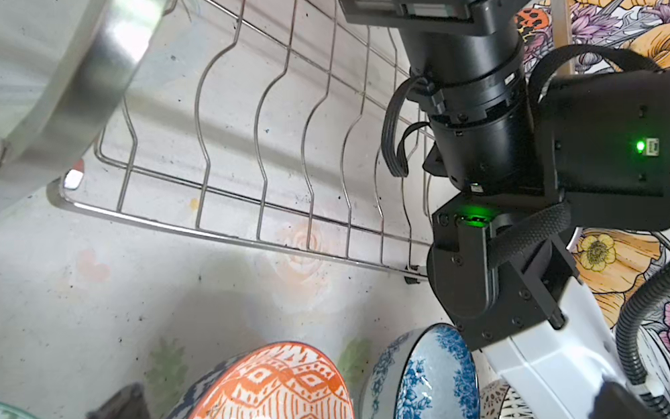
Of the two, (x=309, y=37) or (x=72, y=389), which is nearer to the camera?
(x=72, y=389)

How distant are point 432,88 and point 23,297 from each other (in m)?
0.201

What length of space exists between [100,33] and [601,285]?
846mm

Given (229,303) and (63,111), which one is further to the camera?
(229,303)

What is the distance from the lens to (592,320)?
26.6cm

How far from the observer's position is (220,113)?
27.8 cm

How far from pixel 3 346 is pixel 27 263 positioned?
1.22 inches

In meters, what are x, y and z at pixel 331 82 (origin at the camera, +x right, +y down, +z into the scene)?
(-0.002, -0.096, 0.352)

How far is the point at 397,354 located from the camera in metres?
0.321

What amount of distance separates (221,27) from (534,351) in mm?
257

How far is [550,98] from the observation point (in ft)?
0.696

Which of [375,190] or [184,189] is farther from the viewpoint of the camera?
[375,190]

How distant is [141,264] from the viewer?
0.244 meters

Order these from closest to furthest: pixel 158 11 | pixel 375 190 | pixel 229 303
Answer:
pixel 158 11 → pixel 229 303 → pixel 375 190

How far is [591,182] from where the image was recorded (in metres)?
0.209

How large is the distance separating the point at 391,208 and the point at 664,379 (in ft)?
1.901

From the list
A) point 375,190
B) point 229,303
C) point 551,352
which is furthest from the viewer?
point 375,190

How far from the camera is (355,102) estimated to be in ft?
1.222

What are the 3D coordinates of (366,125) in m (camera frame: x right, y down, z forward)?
(0.028, -0.069, 0.382)

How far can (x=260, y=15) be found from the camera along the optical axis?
0.303 metres

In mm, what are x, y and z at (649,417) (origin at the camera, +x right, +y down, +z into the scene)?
(57, 34, 80)

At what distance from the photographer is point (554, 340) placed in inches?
9.57

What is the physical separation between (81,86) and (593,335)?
27.3 cm
